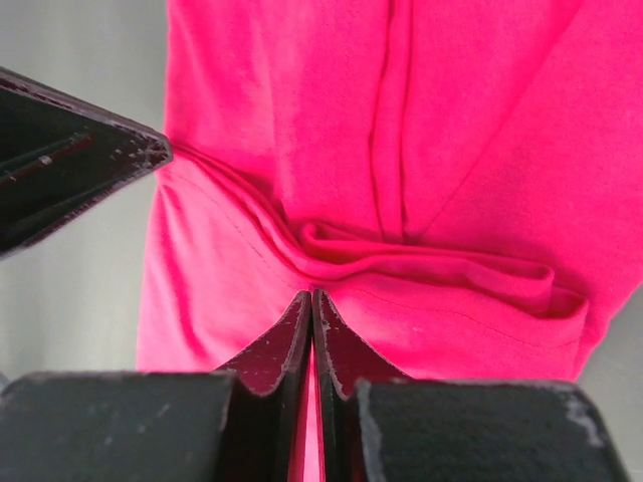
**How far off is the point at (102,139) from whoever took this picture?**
~0.154 m.

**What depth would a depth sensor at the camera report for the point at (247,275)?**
~0.200 m.

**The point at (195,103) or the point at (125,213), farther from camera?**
The point at (125,213).

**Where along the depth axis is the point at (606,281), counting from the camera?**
~0.128 m.

